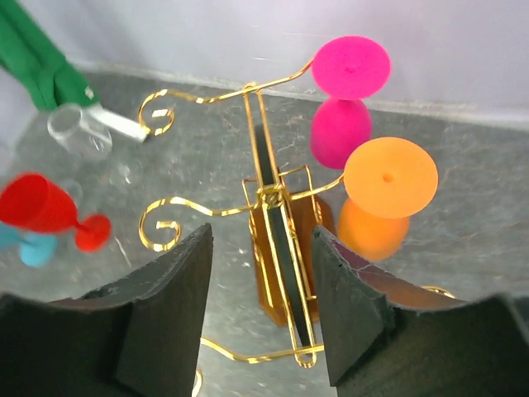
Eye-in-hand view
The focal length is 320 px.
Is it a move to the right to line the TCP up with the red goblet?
Nope.

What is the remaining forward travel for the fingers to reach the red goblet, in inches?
7.8 inches.

